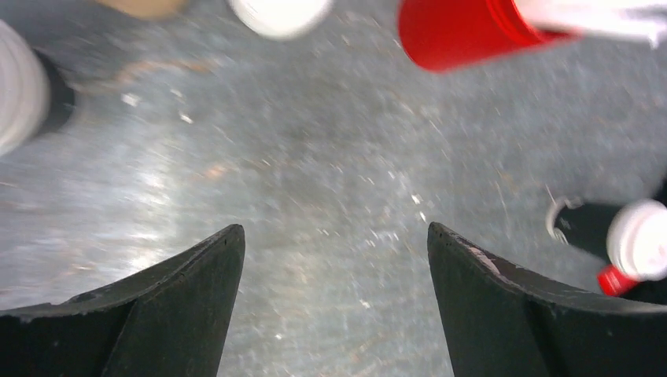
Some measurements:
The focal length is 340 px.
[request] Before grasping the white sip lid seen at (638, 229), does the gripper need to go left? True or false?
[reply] False
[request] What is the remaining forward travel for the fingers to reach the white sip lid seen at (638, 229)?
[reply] About 122 millimetres
